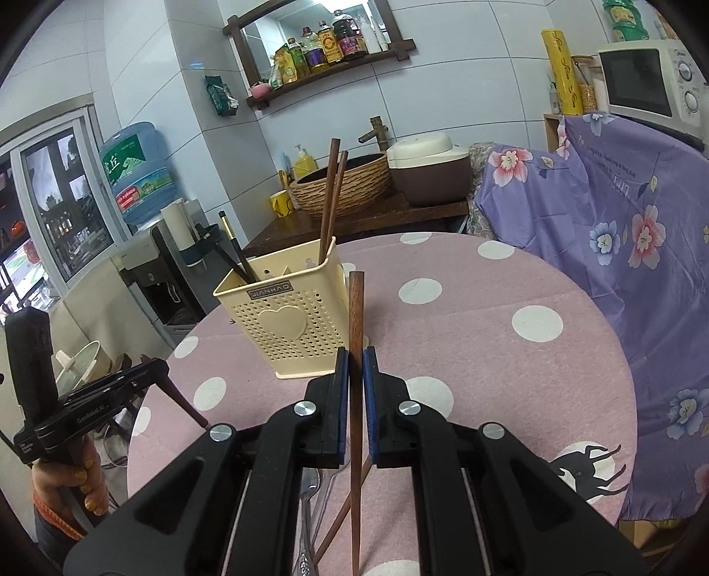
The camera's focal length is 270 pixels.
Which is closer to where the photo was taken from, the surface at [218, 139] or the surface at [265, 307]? the surface at [265, 307]
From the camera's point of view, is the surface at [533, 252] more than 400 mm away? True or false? true
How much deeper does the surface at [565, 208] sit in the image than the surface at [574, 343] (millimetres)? 320 mm
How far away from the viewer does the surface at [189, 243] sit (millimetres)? 805 mm
